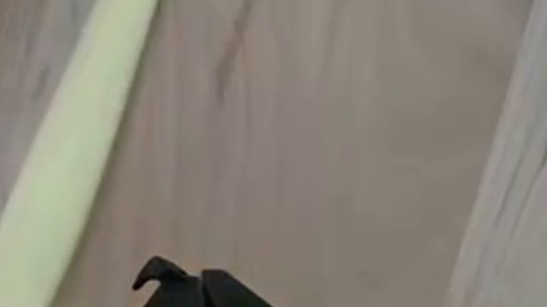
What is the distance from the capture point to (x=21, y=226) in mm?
150

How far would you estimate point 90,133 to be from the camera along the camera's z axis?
0.154 meters

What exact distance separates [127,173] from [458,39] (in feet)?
0.282

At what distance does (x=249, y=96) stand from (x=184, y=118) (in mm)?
16

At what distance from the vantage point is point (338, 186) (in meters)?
0.163

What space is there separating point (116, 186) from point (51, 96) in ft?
0.089

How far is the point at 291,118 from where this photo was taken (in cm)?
16.3

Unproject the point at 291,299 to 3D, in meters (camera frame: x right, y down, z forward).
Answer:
(0.004, 0.035, 0.159)

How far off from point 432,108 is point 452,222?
0.027 m

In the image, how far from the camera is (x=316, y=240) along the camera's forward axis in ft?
0.528

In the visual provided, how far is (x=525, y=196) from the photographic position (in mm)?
171

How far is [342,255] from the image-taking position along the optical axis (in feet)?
0.530

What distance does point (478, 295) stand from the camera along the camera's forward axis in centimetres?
16.7

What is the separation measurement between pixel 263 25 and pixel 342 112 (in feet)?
0.093

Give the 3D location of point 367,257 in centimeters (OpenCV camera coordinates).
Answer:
(2.1, 2.5, 16.3)

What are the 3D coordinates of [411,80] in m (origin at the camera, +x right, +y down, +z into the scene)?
(0.032, -0.017, 0.169)

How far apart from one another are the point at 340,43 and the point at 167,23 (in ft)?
0.138

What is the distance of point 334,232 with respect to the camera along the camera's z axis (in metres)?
0.162
